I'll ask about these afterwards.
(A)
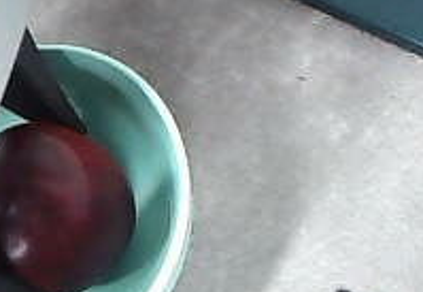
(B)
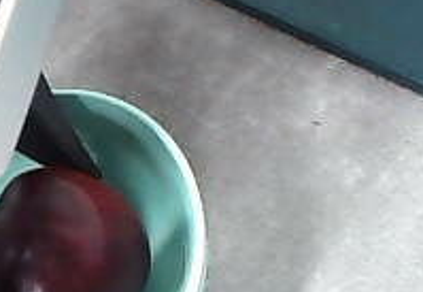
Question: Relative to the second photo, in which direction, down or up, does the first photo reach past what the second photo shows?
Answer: down

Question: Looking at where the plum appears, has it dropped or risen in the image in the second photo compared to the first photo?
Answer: dropped

